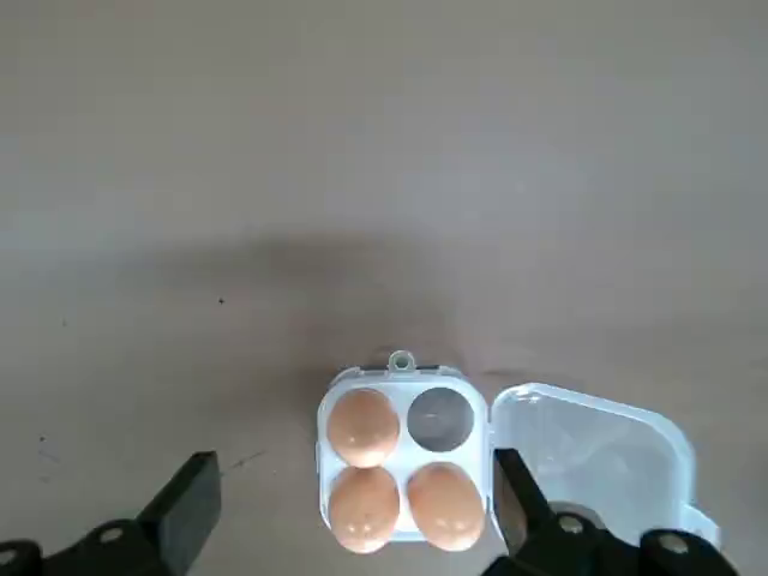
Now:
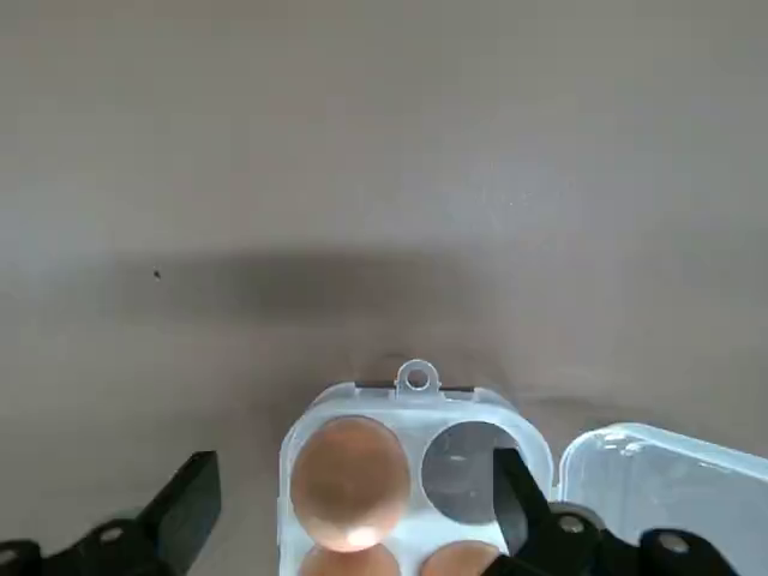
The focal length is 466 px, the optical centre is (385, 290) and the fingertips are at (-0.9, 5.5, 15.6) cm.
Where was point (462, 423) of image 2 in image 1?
[431, 388]
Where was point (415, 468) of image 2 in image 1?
[403, 419]
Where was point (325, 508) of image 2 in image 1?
[348, 445]
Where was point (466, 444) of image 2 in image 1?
[434, 402]
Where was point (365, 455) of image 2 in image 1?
[371, 412]
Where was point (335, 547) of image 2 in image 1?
[357, 466]
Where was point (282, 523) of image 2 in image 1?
[321, 457]
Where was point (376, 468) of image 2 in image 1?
[378, 420]
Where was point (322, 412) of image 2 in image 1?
[341, 387]
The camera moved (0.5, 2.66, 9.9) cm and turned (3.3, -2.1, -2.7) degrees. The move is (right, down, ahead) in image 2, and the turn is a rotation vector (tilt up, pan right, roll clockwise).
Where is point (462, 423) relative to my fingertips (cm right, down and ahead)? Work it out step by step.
In image 1: (431, 388)
Lens distortion: small, but the point shifts too little to triangulate reliably
Depth by eye ~ 17.8 cm
Right of the camera = (x - centre x) * depth / focal length = (462 - 385) * 17.8 / 466 = 2.9 cm
Down from the camera = (y - centre y) * depth / focal length = (423 - 290) * 17.8 / 466 = 5.1 cm
Offset = (right, down, depth) - fingertips = (2.9, 5.1, 17.8) - (-0.9, 5.5, 15.6) = (3.8, -0.4, 2.2) cm
Between the fingers? no
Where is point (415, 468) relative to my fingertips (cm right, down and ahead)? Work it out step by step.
In image 1: (403, 419)
Lens distortion: small
With the camera's turn undone = (403, 419) rotated by (-3.3, 2.1, 2.7) degrees = (414, 450)
Disparity in y = 450 - 468 = -18 px
Pixels from centre = 450 - 290 = 160 px
Depth = (focal length * move down - pixels from centre * move ahead) / disparity = (466 * 2.66 - 160 * 9.9) / (-18) = (1239.56 - 1584) / (-18) = -344.44 / (-18) = 19.1 cm
Right of the camera = (x - centre x) * depth / focal length = (415 - 385) * 19.1 / 466 = 1.2 cm
Down from the camera = (y - centre y) * depth / focal length = (468 - 290) * 19.1 / 466 = 7.3 cm
Offset = (right, down, depth) - fingertips = (1.2, 7.3, 19.1) - (-0.9, 5.5, 15.6) = (2.1, 1.8, 3.5) cm
Between the fingers? no
